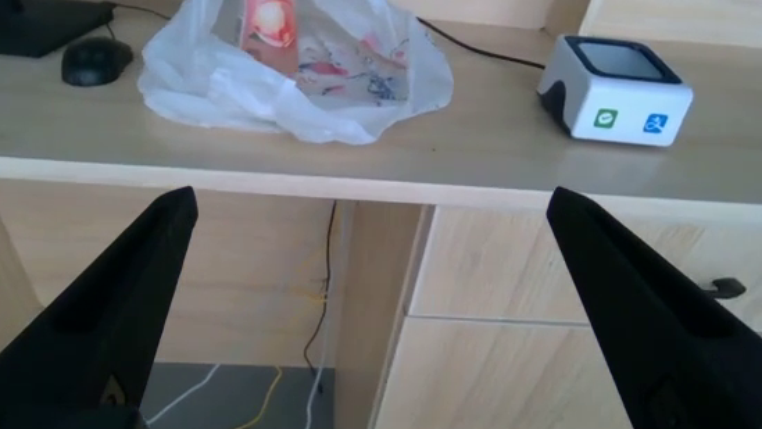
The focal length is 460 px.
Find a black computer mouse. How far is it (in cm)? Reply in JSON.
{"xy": [97, 57], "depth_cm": 45.0}
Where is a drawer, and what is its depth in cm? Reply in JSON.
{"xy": [496, 275], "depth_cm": 42.0}
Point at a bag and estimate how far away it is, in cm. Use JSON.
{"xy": [375, 78], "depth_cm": 50.0}
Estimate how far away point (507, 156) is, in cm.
40.2
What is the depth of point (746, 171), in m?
0.423
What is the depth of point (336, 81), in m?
0.497
